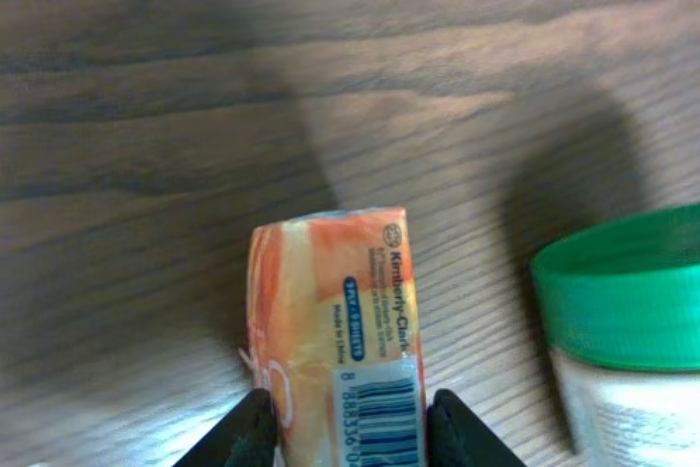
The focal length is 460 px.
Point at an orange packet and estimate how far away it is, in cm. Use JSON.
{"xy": [332, 307], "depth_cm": 8.2}
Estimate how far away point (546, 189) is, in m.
0.152
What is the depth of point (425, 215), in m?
0.140
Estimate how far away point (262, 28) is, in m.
0.125
